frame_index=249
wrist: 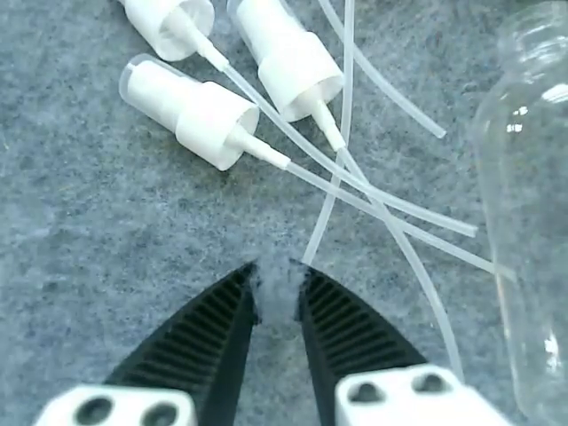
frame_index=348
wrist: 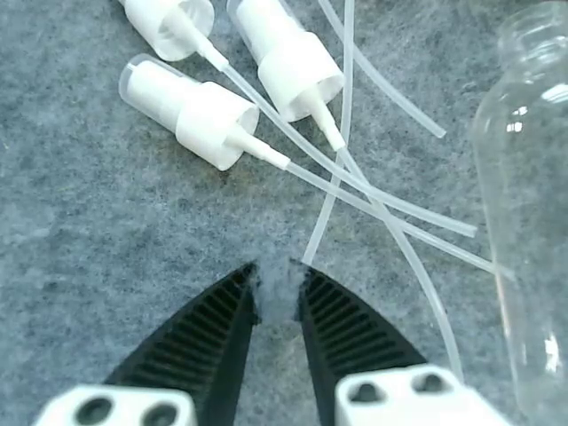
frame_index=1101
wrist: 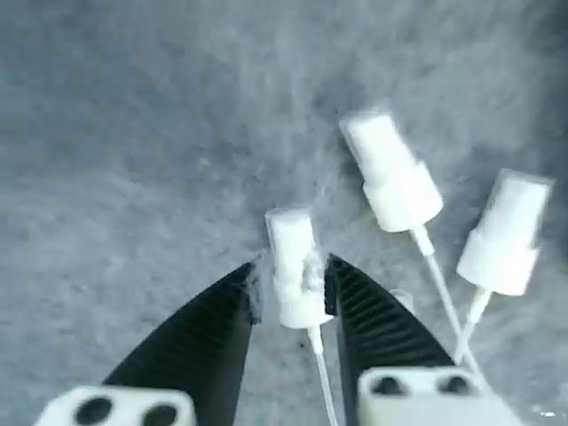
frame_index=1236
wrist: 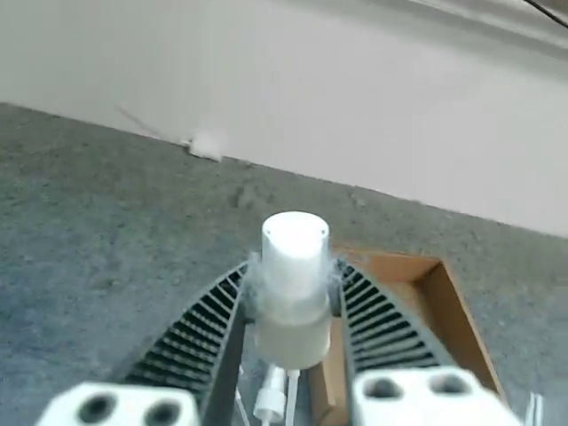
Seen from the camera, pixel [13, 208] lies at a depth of 39.7 centimeters.
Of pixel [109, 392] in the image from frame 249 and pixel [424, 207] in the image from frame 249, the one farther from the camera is pixel [424, 207] in the image from frame 249.
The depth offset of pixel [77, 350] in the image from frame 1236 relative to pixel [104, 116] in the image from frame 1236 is -18.5 centimeters.
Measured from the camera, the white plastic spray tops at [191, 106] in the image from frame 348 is 12.0 centimeters away.
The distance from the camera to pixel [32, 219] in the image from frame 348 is 14.1 centimeters.
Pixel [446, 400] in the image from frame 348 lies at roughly 7.0 centimeters from the camera.
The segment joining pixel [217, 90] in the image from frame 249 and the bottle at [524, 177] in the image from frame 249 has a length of 10.2 centimeters.
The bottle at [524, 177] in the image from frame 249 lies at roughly 13.2 centimeters from the camera.
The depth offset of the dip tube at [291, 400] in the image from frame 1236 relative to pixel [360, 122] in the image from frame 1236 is -16.2 centimeters.
